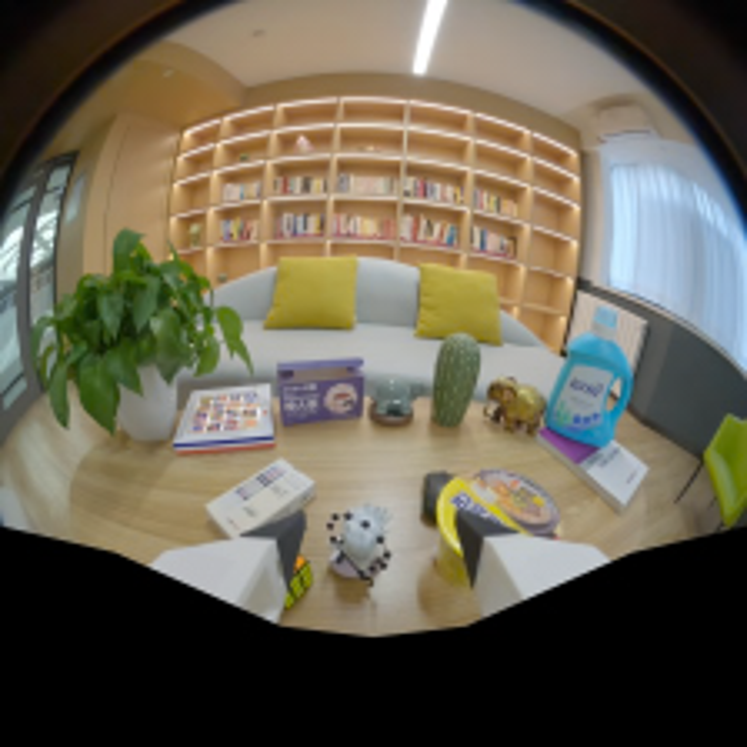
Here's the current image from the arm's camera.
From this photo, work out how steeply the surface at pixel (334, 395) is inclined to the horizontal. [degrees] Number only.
90

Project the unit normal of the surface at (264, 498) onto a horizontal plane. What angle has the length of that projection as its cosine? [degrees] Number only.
89

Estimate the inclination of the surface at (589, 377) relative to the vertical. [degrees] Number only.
2

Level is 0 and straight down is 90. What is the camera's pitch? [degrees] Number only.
25

